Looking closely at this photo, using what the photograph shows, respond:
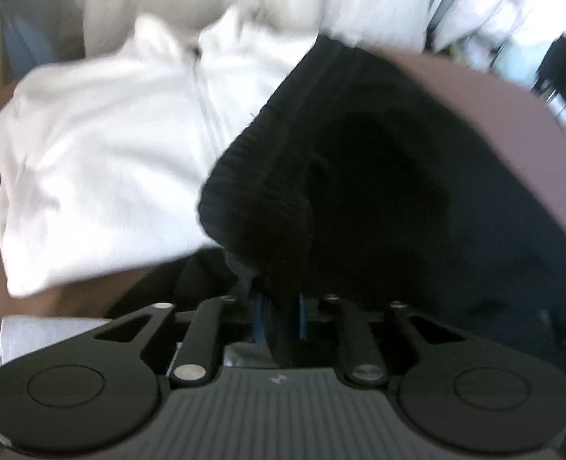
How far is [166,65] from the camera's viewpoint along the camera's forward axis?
29.5 cm

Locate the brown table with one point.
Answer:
(525, 133)

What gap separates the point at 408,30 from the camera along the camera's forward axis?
605 mm

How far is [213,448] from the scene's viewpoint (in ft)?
0.141

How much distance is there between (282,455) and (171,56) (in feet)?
1.252

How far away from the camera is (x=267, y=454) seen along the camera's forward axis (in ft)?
0.140

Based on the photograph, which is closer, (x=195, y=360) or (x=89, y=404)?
(x=89, y=404)

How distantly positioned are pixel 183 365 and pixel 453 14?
1.173 meters

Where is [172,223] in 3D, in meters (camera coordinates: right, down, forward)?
(-0.088, -0.005, 0.232)

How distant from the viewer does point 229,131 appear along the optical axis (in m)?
0.265

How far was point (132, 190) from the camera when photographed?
0.230 m

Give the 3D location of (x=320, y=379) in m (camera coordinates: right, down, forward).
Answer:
(0.008, 0.033, 0.062)

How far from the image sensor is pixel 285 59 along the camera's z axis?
1.065ft

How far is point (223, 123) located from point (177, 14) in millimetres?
429

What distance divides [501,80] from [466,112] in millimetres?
304

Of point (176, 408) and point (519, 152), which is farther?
point (519, 152)

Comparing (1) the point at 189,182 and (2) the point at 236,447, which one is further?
(1) the point at 189,182

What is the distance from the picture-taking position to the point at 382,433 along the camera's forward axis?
0.046 meters

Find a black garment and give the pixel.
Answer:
(375, 174)
